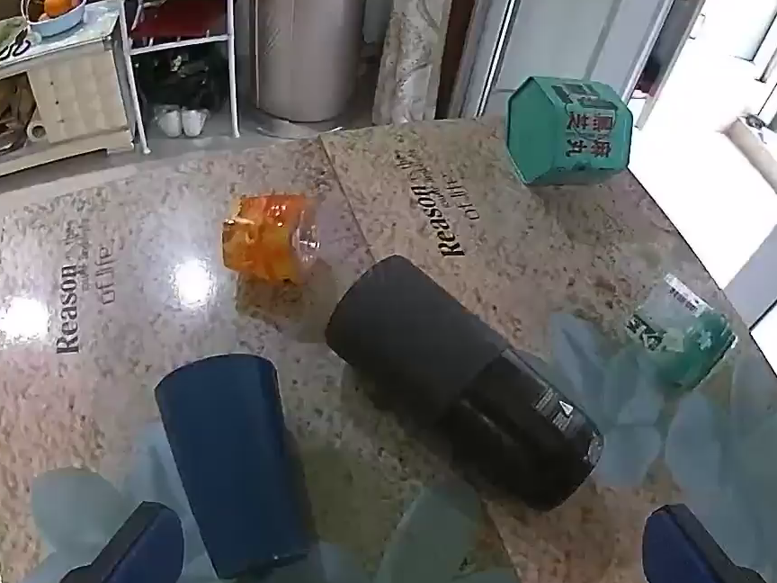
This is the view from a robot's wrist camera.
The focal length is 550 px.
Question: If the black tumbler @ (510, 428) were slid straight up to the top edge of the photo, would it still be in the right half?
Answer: yes

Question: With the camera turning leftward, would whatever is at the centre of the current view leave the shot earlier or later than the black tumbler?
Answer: later

